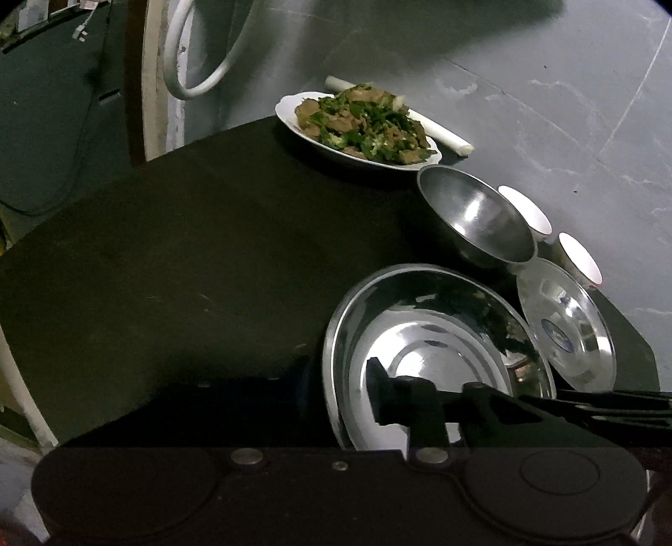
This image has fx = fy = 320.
- Do you have the steel bowl in sight? (Y/N)
- Y
- Distance from the spot at (416,348) to the flat steel plate located at (567,324)? Tell me briefly.
- I get 8.0 inches.
- Report the point-to-point distance between the large steel basin located at (432,336) and the spot at (102,373). Tell me briefly.
- approx 7.5 inches
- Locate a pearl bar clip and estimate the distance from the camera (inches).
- The camera can't see the pearl bar clip from here.
